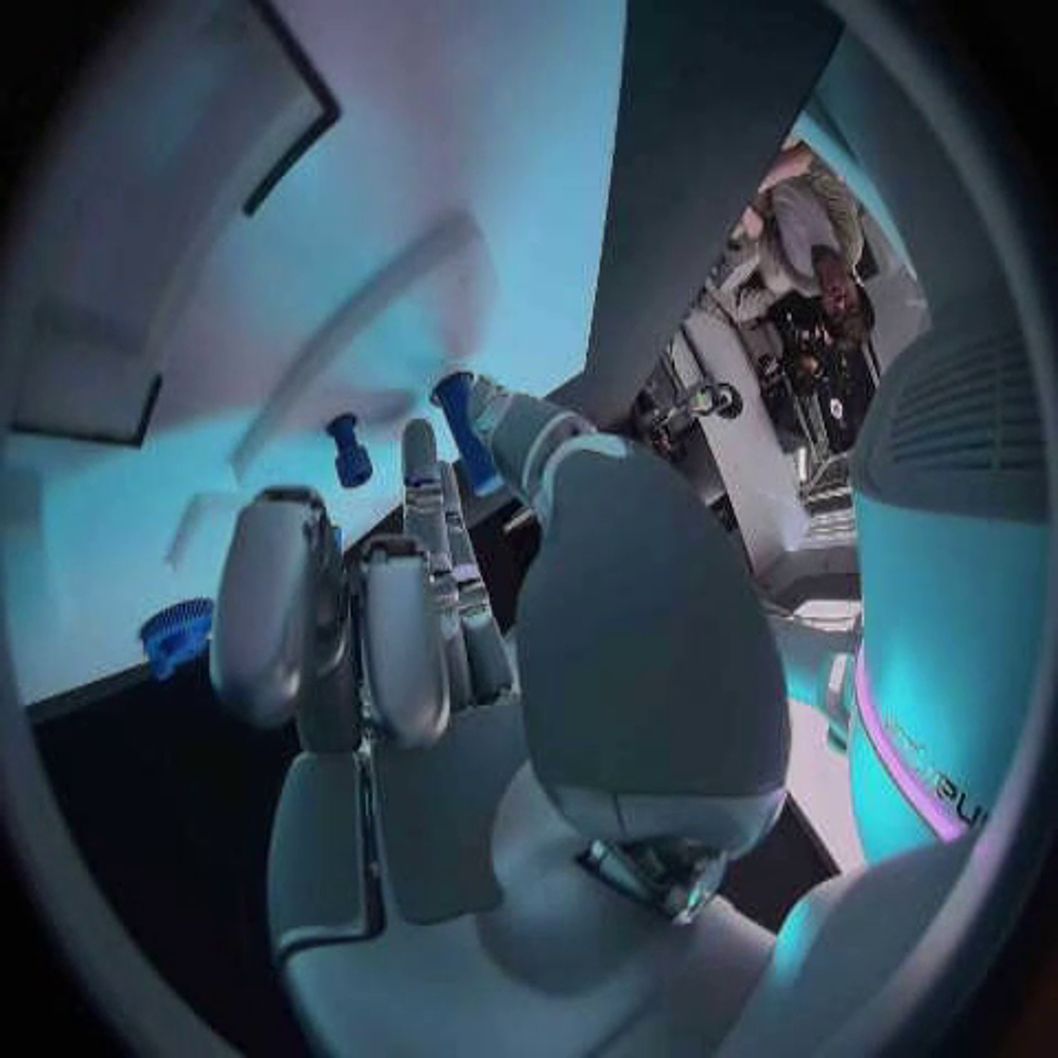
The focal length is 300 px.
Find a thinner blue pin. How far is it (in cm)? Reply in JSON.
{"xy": [353, 468], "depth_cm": 9.6}
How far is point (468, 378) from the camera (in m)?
0.124
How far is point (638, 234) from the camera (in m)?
0.107
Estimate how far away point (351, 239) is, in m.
0.050
